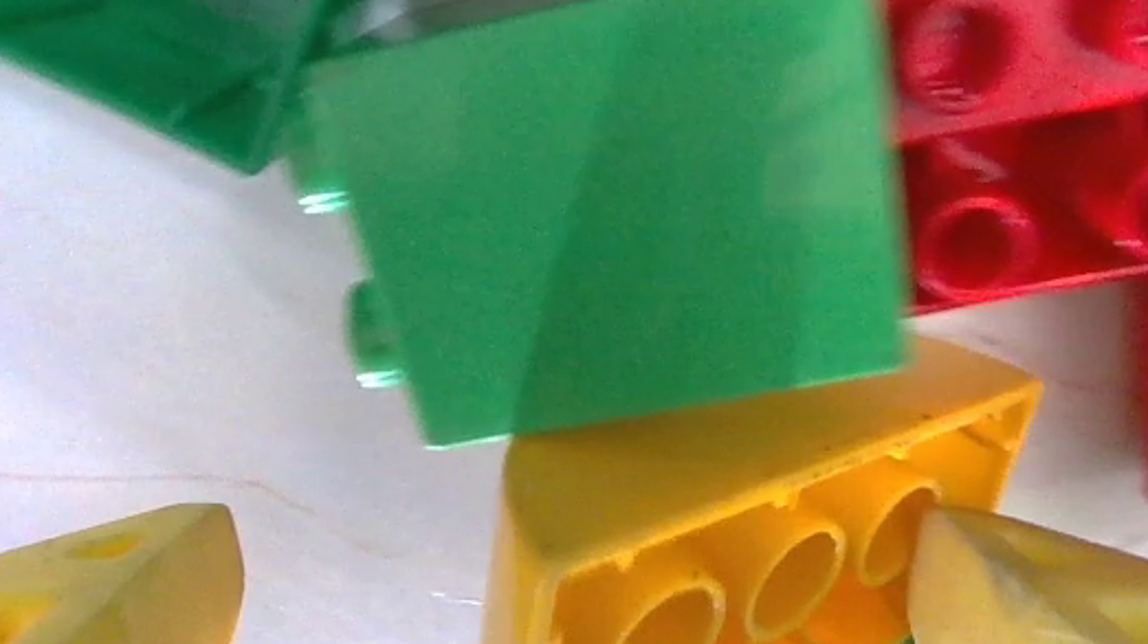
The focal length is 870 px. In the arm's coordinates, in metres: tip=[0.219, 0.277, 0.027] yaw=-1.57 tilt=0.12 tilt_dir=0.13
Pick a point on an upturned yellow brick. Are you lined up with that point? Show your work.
Upturned yellow brick: pixel (744, 570)
Where the gripper would land: (575, 548)
Offset right in the picture: about 0.015 m
Offset up in the picture: about 0.011 m (measured in the arm's xy plane; from this camera angle, the point appears below the landing spot)
Picture right, in the arm's axes = (cos(yaw), sin(yaw)) = (cos(-1.57), sin(-1.57)) = (0.001, -1.000)
Picture up, in the arm's axes = (-sin(yaw), cos(yaw)) = (1.000, 0.001)
Move = offset right * picture right + offset up * picture up = 0.015 * (0.001, -1.000) + 0.011 * (1.000, 0.001) = (0.011, -0.015) m
New position = tip + move = (0.219, 0.277) + (0.011, -0.015) = (0.230, 0.262) m
Distance to move = sqrt(0.011^2 + (-0.015)^2) = 0.019 m
Lined up (within 0.02 m)? 0.019 < 0.02, so yes
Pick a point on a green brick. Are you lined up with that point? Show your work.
Green brick: pixel (612, 185)
Where the gripper would land: (575, 548)
Offset right in the picture: about 0.003 m
Offset up in the picture: about 0.047 m
Picture right, in the arm's axes = (cos(yaw), sin(yaw)) = (cos(-1.57), sin(-1.57)) = (0.001, -1.000)
Picture up, in the arm's axes = (-sin(yaw), cos(yaw)) = (1.000, 0.001)
Move = offset right * picture right + offset up * picture up = 0.003 * (0.001, -1.000) + 0.047 * (1.000, 0.001) = (0.047, -0.003) m
New position = tip + move = (0.219, 0.277) + (0.047, -0.003) = (0.266, 0.274) m
Distance to move = sqrt(0.047^2 + (-0.003)^2) = 0.047 m
Lined up (within 0.02 m)? 0.047 >= 0.02, so no
